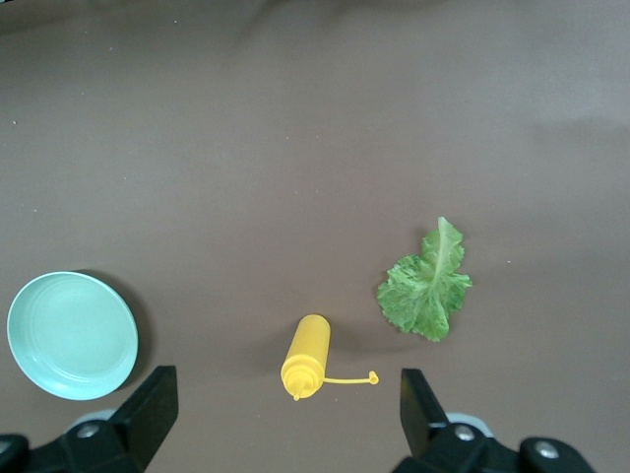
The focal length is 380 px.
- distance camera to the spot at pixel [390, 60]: 490 millimeters
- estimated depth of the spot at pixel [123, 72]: 516 millimeters
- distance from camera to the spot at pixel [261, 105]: 510 millimeters
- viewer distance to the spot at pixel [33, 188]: 549 millimeters
